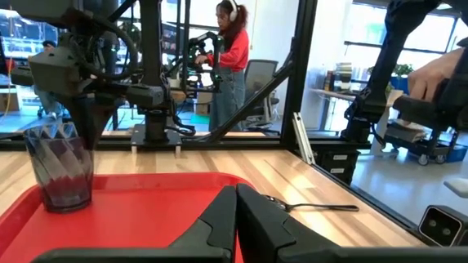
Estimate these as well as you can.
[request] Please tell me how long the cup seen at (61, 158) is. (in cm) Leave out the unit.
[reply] 12.7
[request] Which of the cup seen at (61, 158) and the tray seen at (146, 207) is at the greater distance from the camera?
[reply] tray
